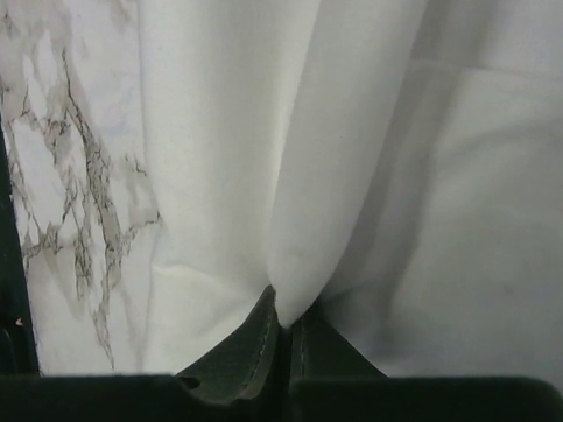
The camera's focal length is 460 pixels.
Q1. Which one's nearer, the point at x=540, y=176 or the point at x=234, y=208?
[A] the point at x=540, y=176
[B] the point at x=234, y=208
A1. A

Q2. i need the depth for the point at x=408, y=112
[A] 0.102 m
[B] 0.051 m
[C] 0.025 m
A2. A

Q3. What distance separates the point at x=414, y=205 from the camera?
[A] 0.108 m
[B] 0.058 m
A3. A

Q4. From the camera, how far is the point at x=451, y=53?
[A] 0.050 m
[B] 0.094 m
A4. B

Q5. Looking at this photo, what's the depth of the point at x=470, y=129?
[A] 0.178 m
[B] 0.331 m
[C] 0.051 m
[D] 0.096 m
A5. D

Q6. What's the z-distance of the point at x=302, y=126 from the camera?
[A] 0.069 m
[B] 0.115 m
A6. B

